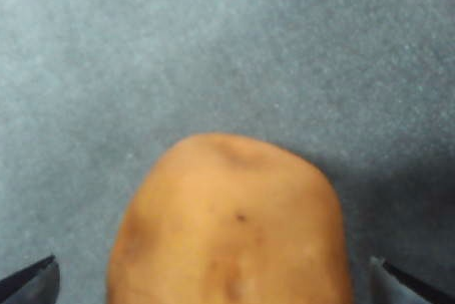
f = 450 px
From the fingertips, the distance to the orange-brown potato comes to 4.1 cm.
